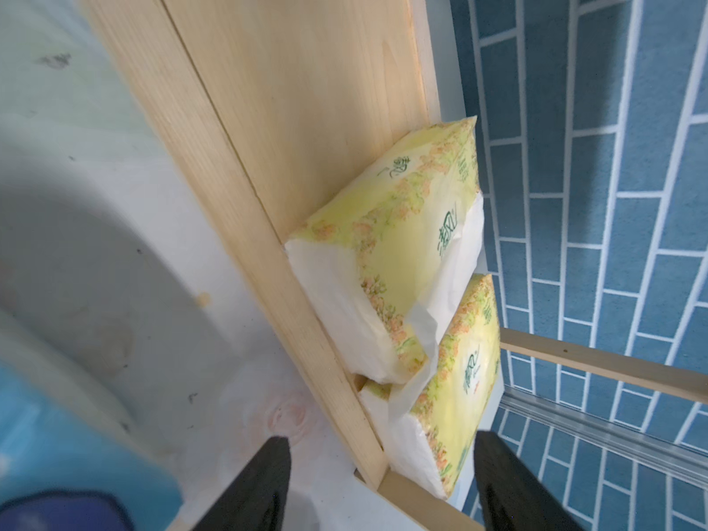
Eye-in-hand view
1. The spot at pixel column 552, row 42 vs the spot at pixel column 290, row 146, which is nearer the lens?
The spot at pixel column 290, row 146
2. What distance separates the spot at pixel column 209, row 349 from the camera?
14.1 cm
3. Can you tell how far the spot at pixel column 138, row 365 is from the camera?
12.1 cm
4. For the spot at pixel column 135, row 386 and the spot at pixel column 452, row 85, which is farther from the camera?
The spot at pixel column 452, row 85
5. The spot at pixel column 255, row 466 is how far from the camera?
7.9 cm
